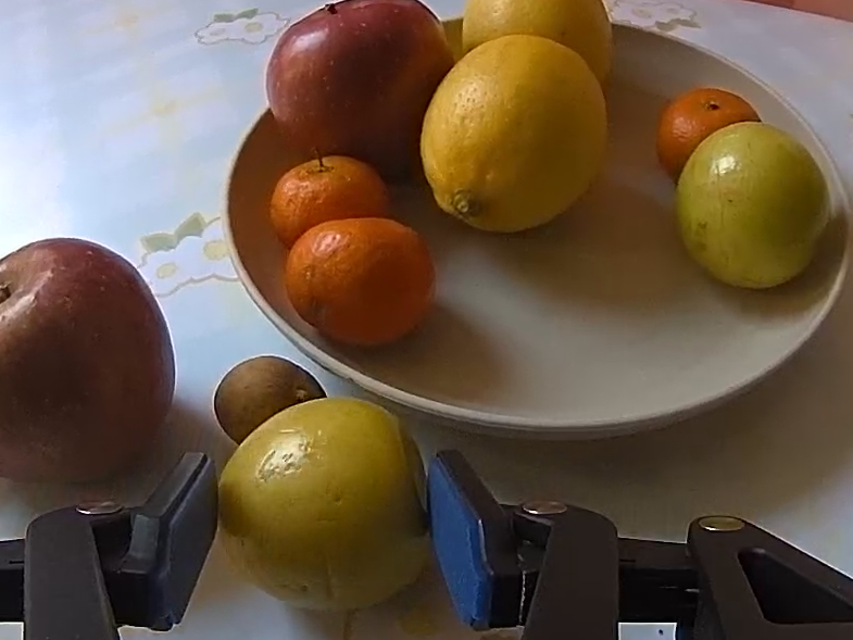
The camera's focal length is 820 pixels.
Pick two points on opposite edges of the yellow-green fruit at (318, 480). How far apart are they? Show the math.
Real span ≈ 3.8 cm
Endpoints: (311, 400), (332, 611)
Span in pixels = √((332 − 311)² + (611 − 400)²) = 212 px
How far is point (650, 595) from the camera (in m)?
0.08
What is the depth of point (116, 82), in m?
0.37
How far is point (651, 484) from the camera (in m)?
0.19
